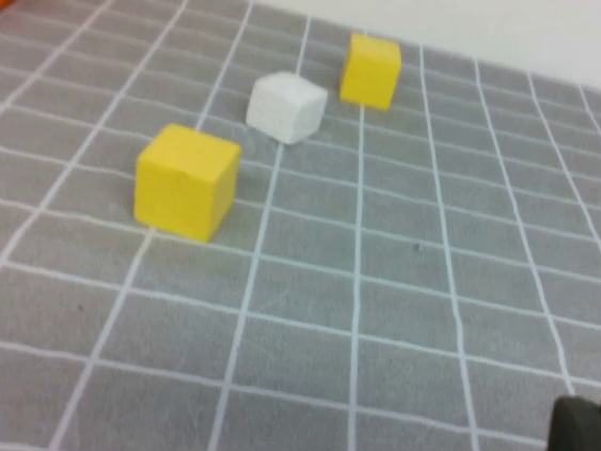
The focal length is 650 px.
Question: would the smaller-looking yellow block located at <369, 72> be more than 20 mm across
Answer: yes

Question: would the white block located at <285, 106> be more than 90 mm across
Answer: no

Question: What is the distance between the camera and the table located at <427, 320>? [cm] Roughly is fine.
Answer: ~31 cm

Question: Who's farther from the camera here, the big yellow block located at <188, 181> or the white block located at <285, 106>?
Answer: the white block

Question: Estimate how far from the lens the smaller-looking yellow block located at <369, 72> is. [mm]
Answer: ~450 mm

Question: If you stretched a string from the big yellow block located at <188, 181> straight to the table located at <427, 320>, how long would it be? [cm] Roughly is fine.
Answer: ~13 cm

